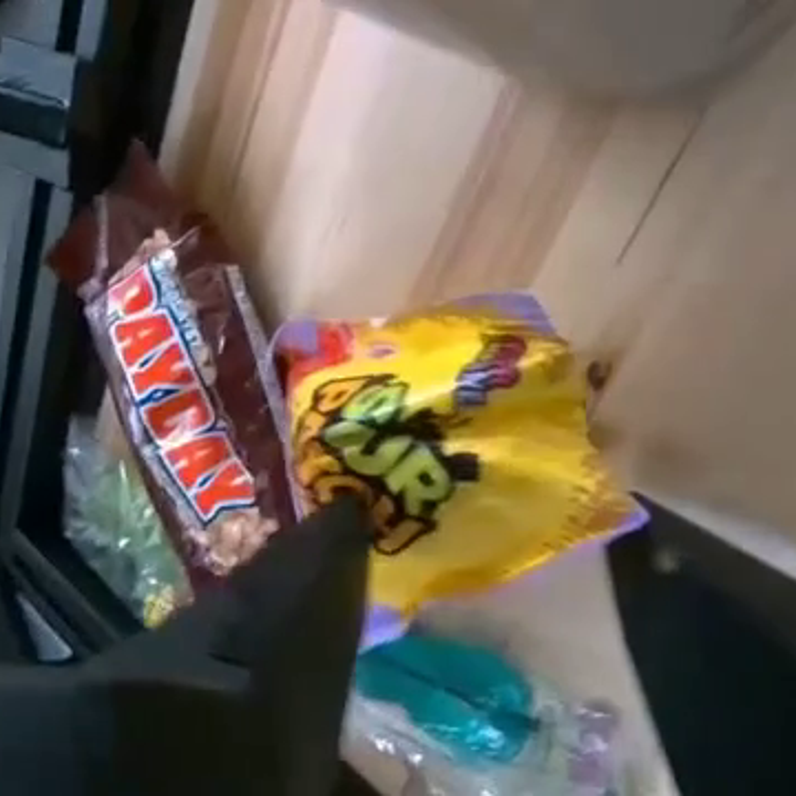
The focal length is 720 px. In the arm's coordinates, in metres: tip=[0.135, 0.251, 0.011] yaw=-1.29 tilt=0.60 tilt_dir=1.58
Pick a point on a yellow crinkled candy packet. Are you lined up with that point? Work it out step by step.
Yellow crinkled candy packet: at (438, 452)
Where the gripper would land if lowered vertically: (497, 528)
Offset right in the picture ≈ -0.005 m
Offset up in the picture ≈ 0.013 m
Picture right, in the arm's axes = (cos(yaw), sin(yaw)) = (cos(-1.29), sin(-1.29)) = (0.277, -0.961)
Picture up, in the arm's axes = (-sin(yaw), cos(yaw)) = (0.961, 0.277)
Move = offset right · picture right + offset up · picture up = -0.005 · (0.277, -0.961) + 0.013 · (0.961, 0.277) = (0.011, 0.008) m
Goal = tip + move = (0.135, 0.251) + (0.011, 0.008) = (0.146, 0.259) m
Length of the move = √(0.011² + 0.008²) = 0.014 m
Lined up (within 0.02 m)? 0.014 < 0.02, so yes
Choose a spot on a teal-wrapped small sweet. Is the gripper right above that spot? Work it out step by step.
Teal-wrapped small sweet: at (449, 690)
Where the gripper would land if lowered vertically: (497, 528)
Offset right in the picture ≈ -0.022 m
Offset up in the picture ≈ -0.047 m
Picture right, in the arm's axes = (cos(yaw), sin(yaw)) = (cos(-1.29), sin(-1.29)) = (0.277, -0.961)
Picture up, in the arm's axes = (-sin(yaw), cos(yaw)) = (0.961, 0.277)
Move = offset right · picture right + offset up · picture up = -0.022 · (0.277, -0.961) + (-0.047) · (0.961, 0.277) = (-0.051, 0.008) m
Goal = tip + move = (0.135, 0.251) + (-0.051, 0.008) = (0.084, 0.259) m
Length of the move = √((-0.051)² + 0.008²) = 0.052 m
Lined up (within 0.02 m)? 0.052 ≥ 0.02, so no
